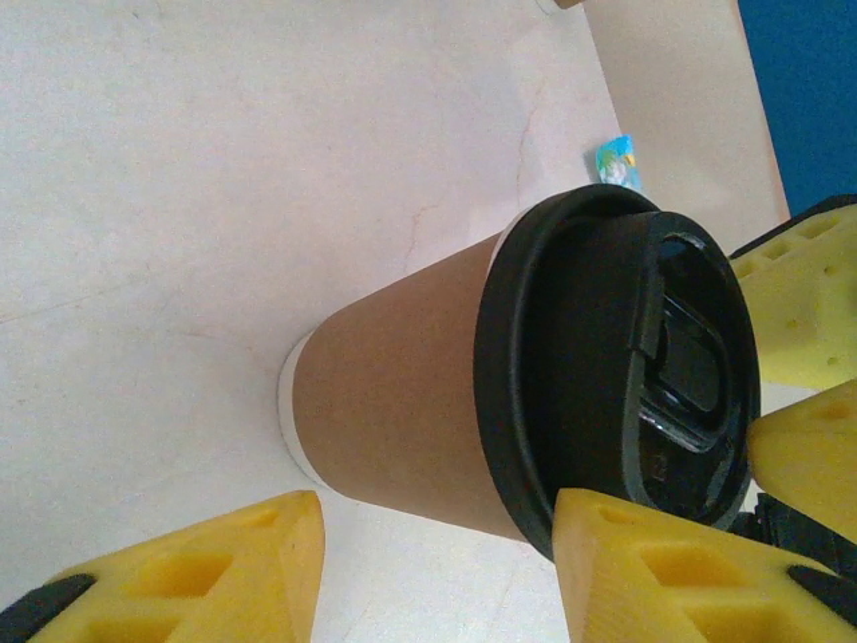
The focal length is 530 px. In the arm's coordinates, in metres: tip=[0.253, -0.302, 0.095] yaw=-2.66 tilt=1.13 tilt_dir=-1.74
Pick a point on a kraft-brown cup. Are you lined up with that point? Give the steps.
Kraft-brown cup: pixel (402, 402)
Spot straight below the gripper: (204, 518)
Error right in the picture ≈ 0.009 m
Error up in the picture ≈ 0.024 m
Picture right, in the arm's axes = (cos(yaw), sin(yaw)) = (cos(-2.66), sin(-2.66)) = (-0.886, -0.463)
Picture up, in the arm's axes = (-sin(yaw), cos(yaw)) = (0.463, -0.886)
Move = error right × picture right + error up × picture up = 0.009 × (-0.886, -0.463) + 0.024 × (0.463, -0.886) = (0.003, -0.025) m
Goal = tip + move = (0.253, -0.302) + (0.003, -0.025) = (0.256, -0.327) m
Length of the move = √(0.003² + (-0.025)²) = 0.025 m
Lined up (within 0.02 m)? 0.025 ≥ 0.02, so no
